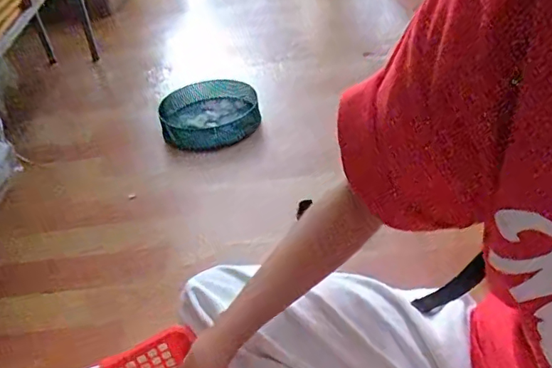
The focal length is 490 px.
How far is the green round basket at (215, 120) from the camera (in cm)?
114.3
